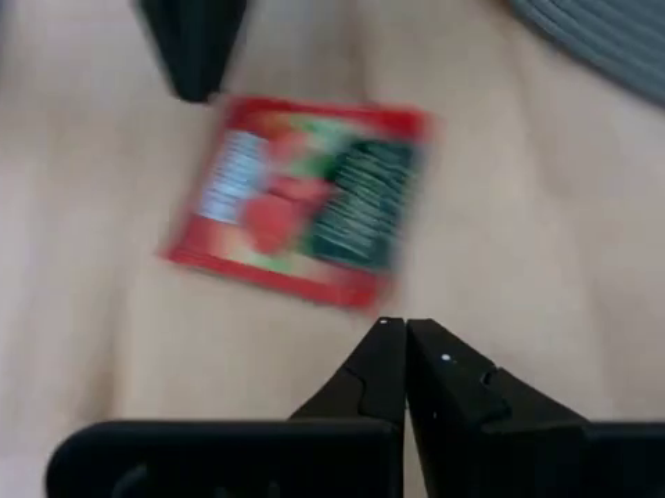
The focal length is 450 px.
**Question:** What's the camera's distance to the spot at pixel <49, 350>, in mm? Return JSON.
**Answer:** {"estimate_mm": 165}

**Question:** What distance separates the spot at pixel <128, 310> from the camera, in mm? Return JSON.
**Answer:** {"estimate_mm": 159}

**Question:** Would the spot at pixel <444, 116> be farther from the viewpoint than the spot at pixel <182, 161>? Return JSON.
**Answer:** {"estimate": false}

**Question:** How far do you reckon the spot at pixel <445, 47> is from the spot at pixel <128, 310>, in mm? Return JSON.
**Answer:** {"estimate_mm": 141}

**Question:** If you stretched a string from the spot at pixel <182, 161> straight to the spot at pixel <288, 126>, how long would it be, in mm? Return JSON.
**Answer:** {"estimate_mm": 44}

